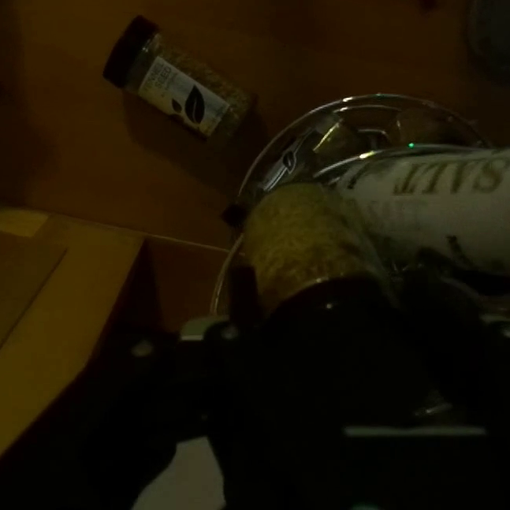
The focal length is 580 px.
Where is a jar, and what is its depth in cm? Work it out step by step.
Pixel: (183, 87)
Edges: (116, 43), (244, 120)
Apparent size = sqrt((244 - 116)^2 + (120 - 43)^2) = 149 px
Physical size: about 8.9 cm
Depth = focal length * physical size / apparent size = 580 * 8.9 / 149 = 34.6 cm
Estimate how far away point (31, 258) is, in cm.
37.7
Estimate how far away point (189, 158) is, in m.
0.41
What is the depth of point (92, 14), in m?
0.38
